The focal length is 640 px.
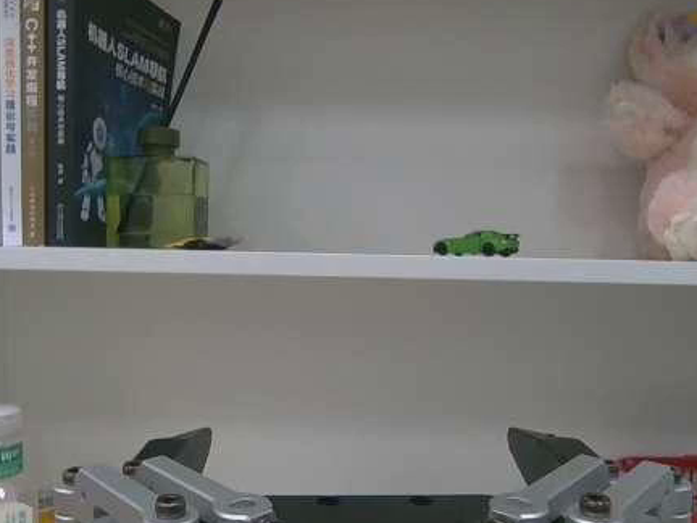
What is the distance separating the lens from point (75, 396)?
73.8cm

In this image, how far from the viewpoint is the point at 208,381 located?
74.1 centimetres

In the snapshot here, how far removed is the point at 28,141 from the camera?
1.794 ft

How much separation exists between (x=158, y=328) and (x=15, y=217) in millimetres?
235

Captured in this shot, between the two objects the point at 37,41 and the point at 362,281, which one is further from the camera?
the point at 362,281

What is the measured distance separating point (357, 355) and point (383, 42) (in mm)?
362

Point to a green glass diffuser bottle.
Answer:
(157, 191)

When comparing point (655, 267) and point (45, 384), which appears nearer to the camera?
point (655, 267)

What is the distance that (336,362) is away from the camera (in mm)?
744

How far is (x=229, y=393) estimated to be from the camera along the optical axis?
74.2 centimetres

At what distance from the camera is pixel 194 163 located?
0.61 m

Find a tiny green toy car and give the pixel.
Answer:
[478, 244]

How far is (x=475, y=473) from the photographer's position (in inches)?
29.55

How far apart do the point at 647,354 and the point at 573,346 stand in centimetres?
8.9

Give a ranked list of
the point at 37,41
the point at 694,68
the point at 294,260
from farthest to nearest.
the point at 694,68 → the point at 37,41 → the point at 294,260

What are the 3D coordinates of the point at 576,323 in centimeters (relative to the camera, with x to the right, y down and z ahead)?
(26.7, 7.4, 75.1)

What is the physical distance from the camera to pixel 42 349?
0.74 metres

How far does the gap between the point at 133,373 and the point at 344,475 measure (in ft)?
0.92

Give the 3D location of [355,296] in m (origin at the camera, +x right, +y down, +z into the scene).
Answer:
(0.008, 0.041, 0.744)
